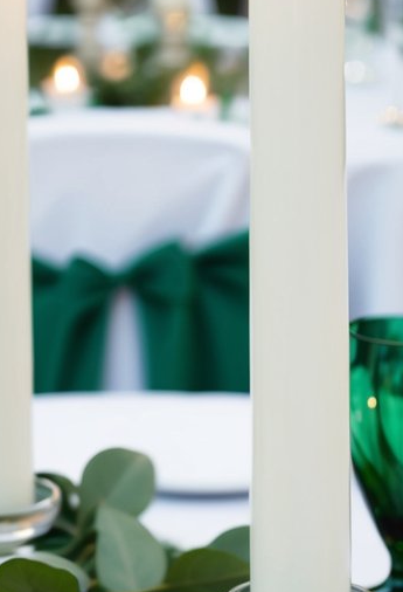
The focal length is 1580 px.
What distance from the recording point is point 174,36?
3.03 metres

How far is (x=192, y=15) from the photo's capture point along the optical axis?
3399 mm

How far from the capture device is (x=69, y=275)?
2.22 meters

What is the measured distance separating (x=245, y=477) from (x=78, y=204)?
131cm

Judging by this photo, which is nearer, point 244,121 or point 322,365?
point 322,365

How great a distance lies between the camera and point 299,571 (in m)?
0.74

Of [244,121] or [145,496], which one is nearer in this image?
[145,496]

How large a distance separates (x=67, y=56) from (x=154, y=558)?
217cm

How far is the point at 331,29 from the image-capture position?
2.26 feet

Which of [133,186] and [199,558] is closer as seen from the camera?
[199,558]

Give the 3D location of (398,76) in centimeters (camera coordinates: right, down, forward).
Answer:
(33, -37, 267)

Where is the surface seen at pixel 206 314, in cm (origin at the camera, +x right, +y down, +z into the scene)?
(1, 3, 227)

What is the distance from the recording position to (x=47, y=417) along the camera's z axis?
1347mm

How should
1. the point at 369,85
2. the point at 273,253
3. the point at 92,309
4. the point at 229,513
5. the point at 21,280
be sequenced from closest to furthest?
the point at 273,253 → the point at 21,280 → the point at 229,513 → the point at 92,309 → the point at 369,85

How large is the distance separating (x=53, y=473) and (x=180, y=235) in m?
1.46

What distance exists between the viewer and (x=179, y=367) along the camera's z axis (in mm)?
2249

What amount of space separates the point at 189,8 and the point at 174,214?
847 mm

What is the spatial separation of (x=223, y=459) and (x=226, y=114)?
1.40 meters

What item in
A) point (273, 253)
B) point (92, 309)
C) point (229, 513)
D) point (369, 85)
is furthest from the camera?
point (369, 85)

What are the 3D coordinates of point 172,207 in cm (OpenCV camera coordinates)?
(-5, -14, 246)

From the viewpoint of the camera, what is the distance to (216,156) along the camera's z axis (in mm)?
2407

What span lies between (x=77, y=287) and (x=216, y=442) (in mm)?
950

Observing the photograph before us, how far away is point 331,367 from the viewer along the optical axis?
0.73m
